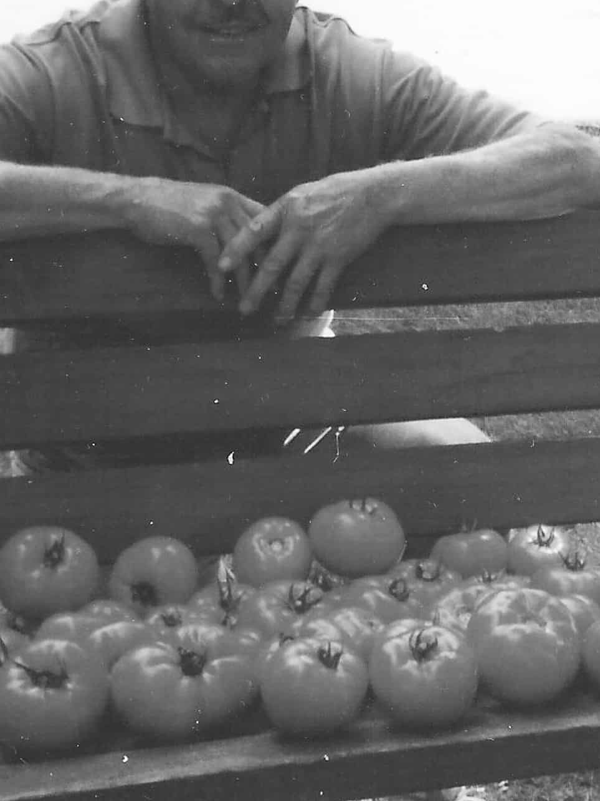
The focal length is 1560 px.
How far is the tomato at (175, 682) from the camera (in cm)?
197.1
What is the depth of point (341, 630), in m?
2.10
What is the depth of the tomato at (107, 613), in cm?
220.7
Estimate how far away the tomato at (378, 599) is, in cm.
227.9
